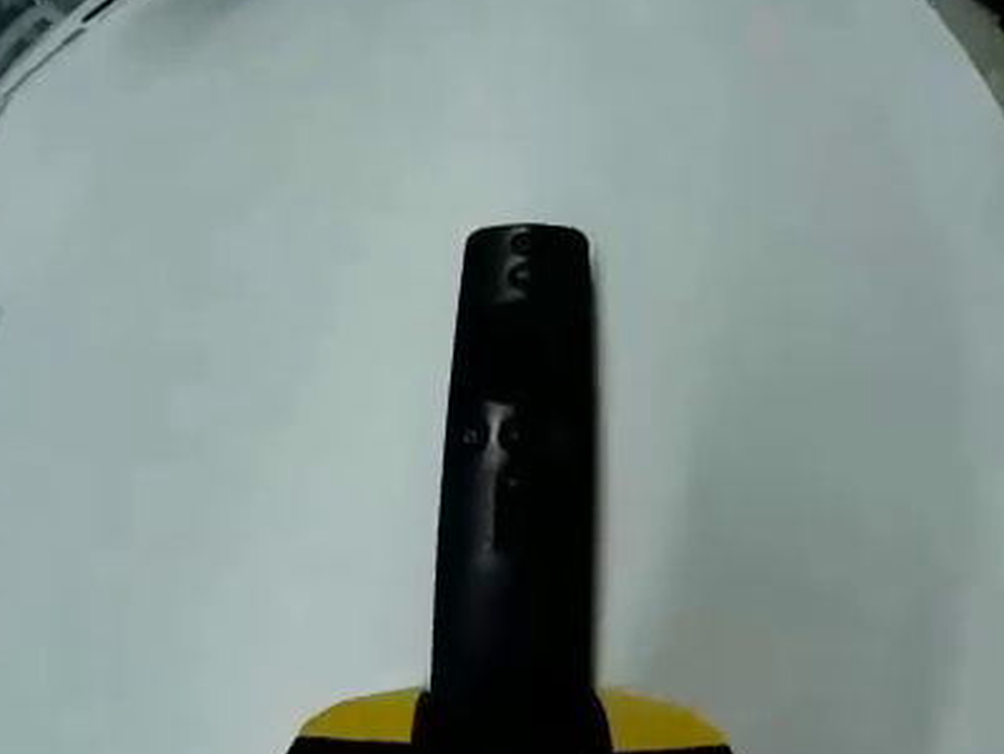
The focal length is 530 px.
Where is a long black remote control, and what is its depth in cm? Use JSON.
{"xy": [509, 705], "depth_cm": 10.4}
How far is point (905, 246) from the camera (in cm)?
16.6
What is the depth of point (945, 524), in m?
0.13
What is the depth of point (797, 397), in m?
0.15
